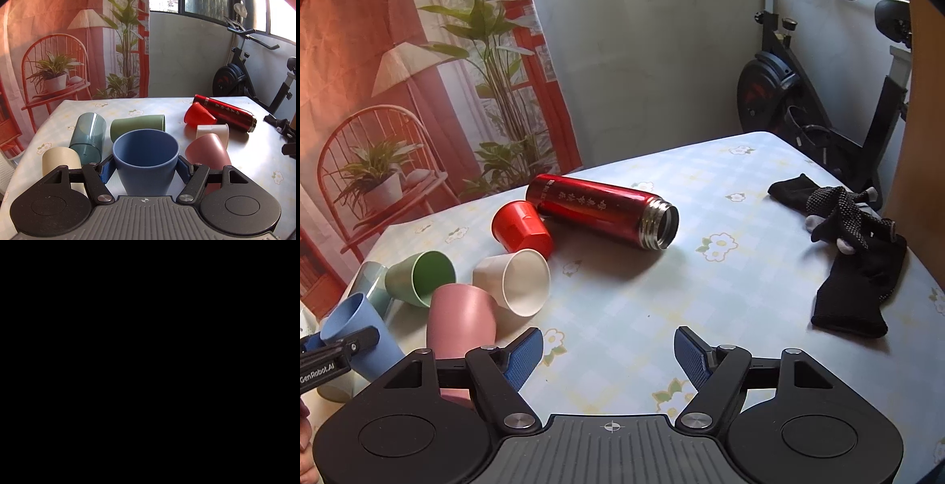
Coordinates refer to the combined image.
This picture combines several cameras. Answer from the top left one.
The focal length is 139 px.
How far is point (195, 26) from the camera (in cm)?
107.0
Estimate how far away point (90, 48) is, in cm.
68.3
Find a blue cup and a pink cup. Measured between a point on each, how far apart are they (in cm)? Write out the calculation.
Blue cup: at (146, 158), depth ≈ 15.8 cm
Pink cup: at (208, 153), depth ≈ 19.4 cm
Gap across the image ≈ 9.6 cm
Depth gap = 19.4 - 15.8 = 3.6 cm
Distance = √(gap across the image² + depth gap²) = √(9.6² + 3.6²) = 10.3 cm
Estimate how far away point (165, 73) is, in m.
1.35
